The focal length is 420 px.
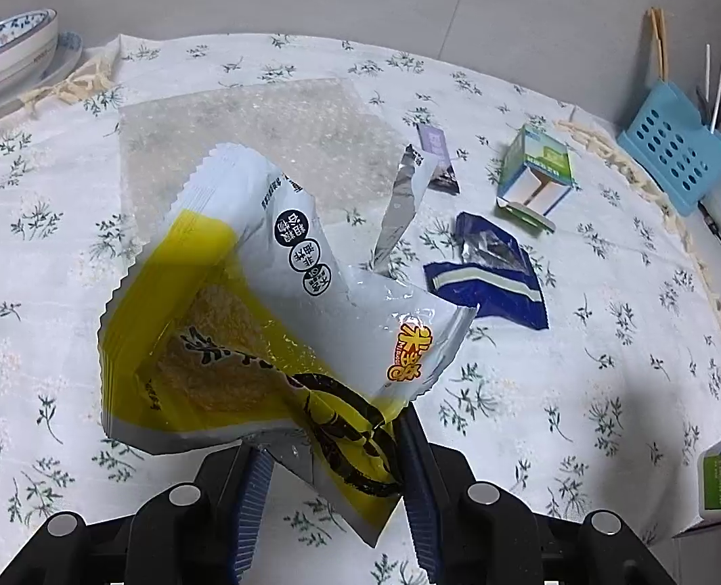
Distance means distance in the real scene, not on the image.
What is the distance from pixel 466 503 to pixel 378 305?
0.215 feet

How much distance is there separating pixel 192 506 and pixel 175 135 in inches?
12.74

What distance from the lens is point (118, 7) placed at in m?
0.348

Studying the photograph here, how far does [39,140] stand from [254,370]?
361mm

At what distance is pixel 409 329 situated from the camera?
12.4 cm

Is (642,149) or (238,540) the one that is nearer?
(238,540)

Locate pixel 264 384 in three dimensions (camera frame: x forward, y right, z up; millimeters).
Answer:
(94, -22, -21)

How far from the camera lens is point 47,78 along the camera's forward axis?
0.288 metres

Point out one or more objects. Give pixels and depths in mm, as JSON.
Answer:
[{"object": "yellow-and-white snack bag", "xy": [262, 336], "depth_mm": 97}]

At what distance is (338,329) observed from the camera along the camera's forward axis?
11.6 centimetres

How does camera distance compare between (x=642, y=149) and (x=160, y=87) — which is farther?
(x=642, y=149)

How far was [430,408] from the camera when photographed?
0.232m

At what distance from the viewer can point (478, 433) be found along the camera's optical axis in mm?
231

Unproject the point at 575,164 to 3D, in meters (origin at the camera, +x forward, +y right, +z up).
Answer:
(0.431, 0.256, 0.154)

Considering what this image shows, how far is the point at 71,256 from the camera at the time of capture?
0.761 ft

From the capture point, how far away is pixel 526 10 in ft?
1.344

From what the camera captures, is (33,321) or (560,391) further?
(560,391)

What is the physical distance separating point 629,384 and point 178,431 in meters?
0.327
